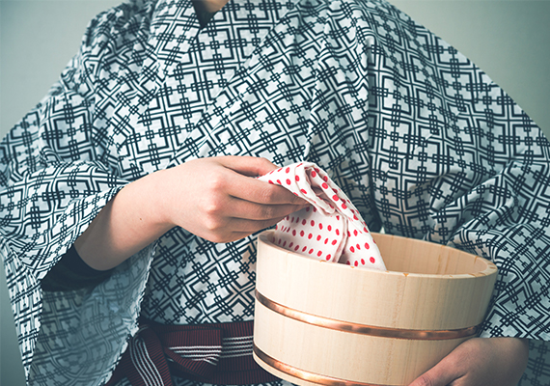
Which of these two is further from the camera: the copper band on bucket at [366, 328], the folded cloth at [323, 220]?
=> Measured from the camera, the farther of the copper band on bucket at [366, 328] and the folded cloth at [323, 220] is the folded cloth.
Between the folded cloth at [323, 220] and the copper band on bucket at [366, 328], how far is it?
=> A string stretched from the copper band on bucket at [366, 328] to the folded cloth at [323, 220] would measure 12.7 centimetres.
